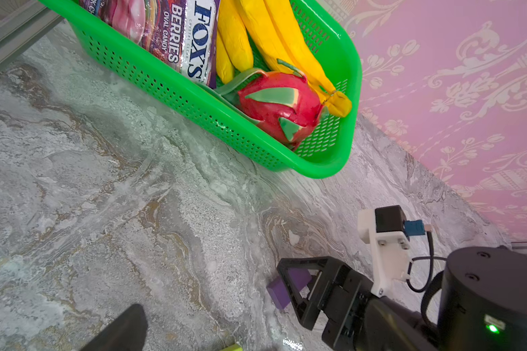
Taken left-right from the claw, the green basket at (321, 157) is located 0.086 meters right.
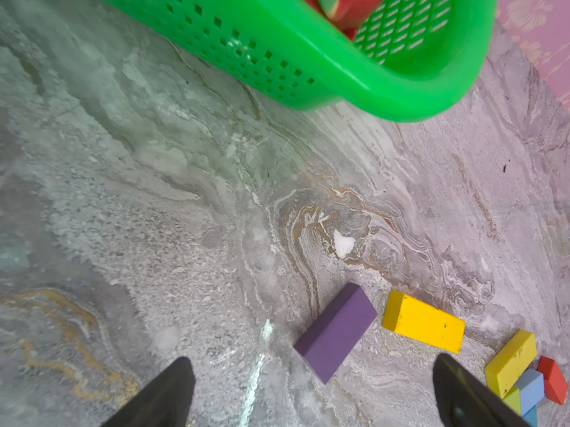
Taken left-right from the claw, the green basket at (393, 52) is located 0.047 meters right.
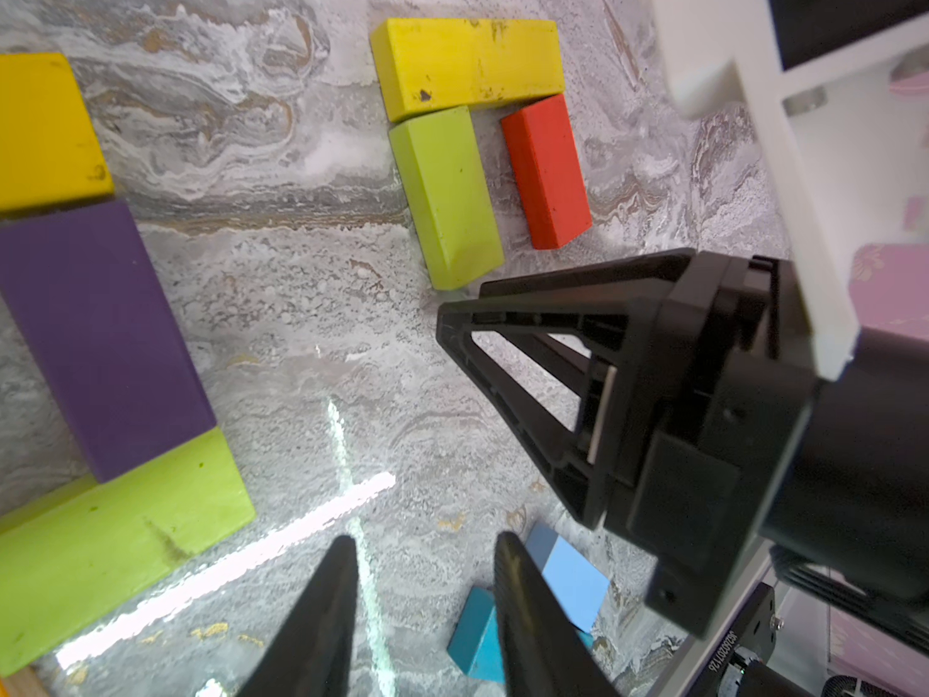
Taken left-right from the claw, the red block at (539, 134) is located 0.049 meters right.
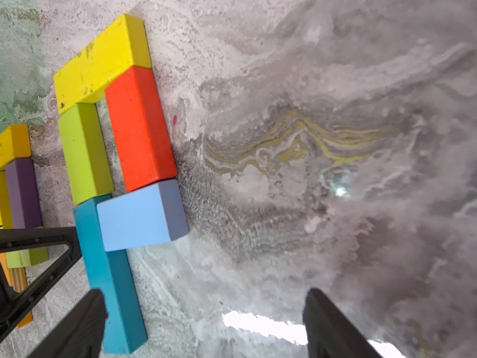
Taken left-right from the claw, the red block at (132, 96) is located 0.038 meters left.
